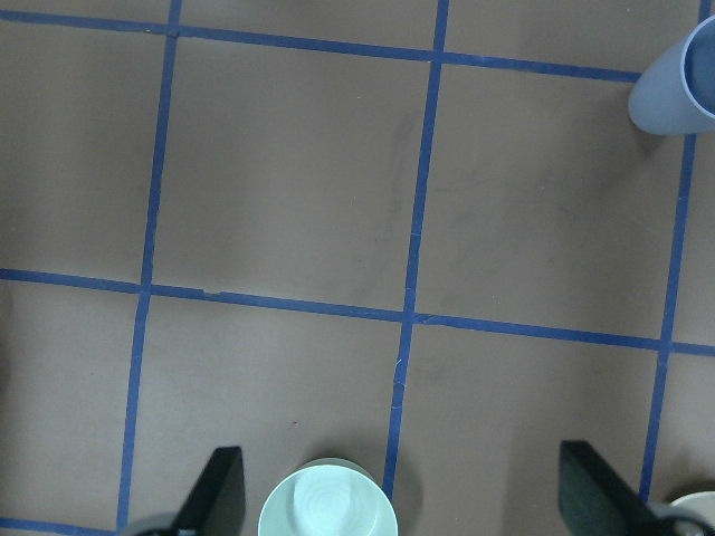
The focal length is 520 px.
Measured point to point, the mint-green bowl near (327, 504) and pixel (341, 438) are 62 mm apart.
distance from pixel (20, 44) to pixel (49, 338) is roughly 271 mm
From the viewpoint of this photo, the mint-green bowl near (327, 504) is 482 mm away.
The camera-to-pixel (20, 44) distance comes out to 470 mm.
